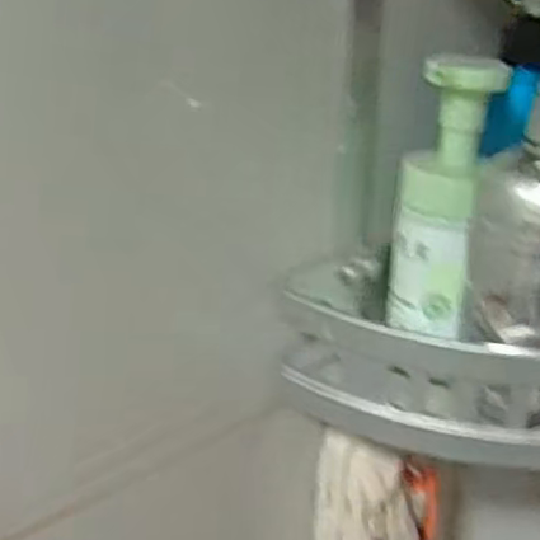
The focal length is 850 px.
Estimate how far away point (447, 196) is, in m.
0.42
